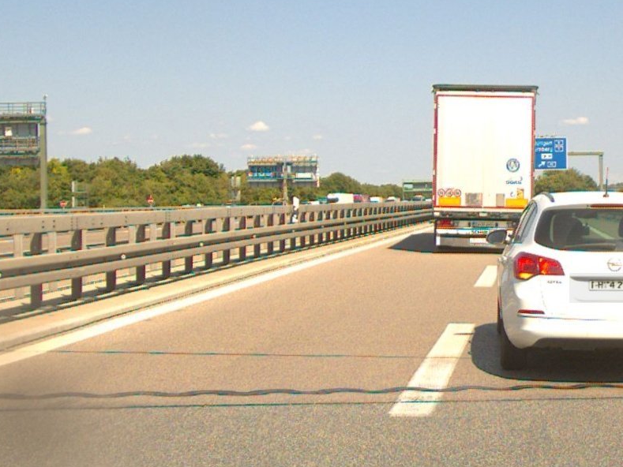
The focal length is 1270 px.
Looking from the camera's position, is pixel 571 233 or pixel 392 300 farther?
pixel 392 300

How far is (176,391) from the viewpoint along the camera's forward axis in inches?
388

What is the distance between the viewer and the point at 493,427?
317 inches

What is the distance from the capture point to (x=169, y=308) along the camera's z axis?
54.6 feet

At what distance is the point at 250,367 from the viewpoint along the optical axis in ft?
36.5

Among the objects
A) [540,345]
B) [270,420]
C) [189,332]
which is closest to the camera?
[270,420]

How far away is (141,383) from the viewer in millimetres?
10275

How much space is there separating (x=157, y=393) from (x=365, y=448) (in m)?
2.76

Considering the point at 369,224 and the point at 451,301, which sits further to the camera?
the point at 369,224

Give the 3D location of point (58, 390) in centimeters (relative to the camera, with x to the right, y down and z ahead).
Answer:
(-189, 112, 1000)

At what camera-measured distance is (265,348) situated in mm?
12622

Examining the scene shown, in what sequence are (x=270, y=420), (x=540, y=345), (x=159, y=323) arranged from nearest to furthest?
(x=270, y=420) → (x=540, y=345) → (x=159, y=323)

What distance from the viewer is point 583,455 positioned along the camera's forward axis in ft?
23.7

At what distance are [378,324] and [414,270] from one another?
33.1 feet

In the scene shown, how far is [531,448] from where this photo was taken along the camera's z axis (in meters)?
7.51

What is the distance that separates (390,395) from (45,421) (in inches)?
95.6

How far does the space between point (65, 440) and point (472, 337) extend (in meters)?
5.99

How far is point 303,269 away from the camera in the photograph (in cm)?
2467

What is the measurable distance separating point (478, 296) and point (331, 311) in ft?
10.4

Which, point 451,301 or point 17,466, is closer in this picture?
point 17,466

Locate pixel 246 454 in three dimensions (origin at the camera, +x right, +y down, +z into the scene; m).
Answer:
(-0.36, 1.21, 7.52)

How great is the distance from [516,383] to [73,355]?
4321mm

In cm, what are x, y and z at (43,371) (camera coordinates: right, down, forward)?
(-219, 108, 1095)
